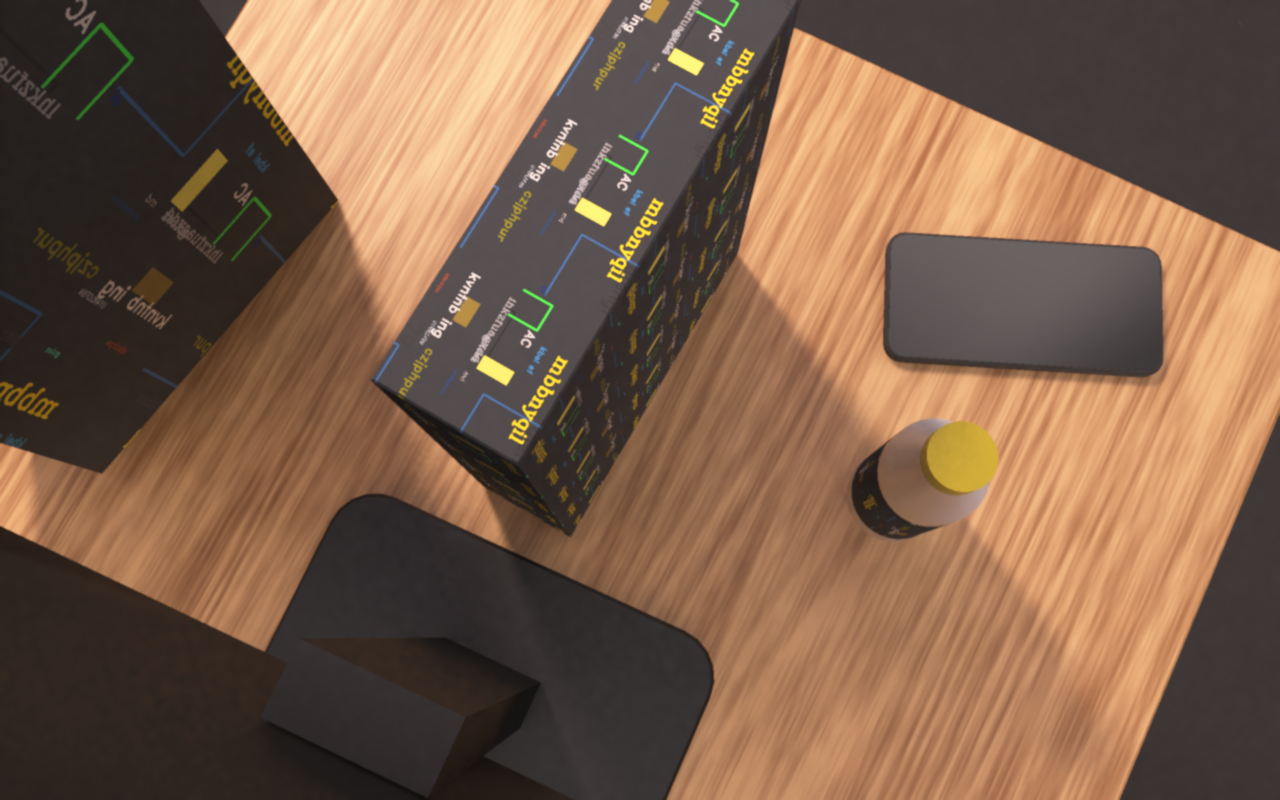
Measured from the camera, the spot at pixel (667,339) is 57 centimeters away.
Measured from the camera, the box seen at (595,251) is 39 centimeters away.
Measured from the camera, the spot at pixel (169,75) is 48 centimeters away.
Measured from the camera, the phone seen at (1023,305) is 66 centimeters away.
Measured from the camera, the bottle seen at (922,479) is 52 centimeters away.
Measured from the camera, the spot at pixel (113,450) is 64 centimeters away.
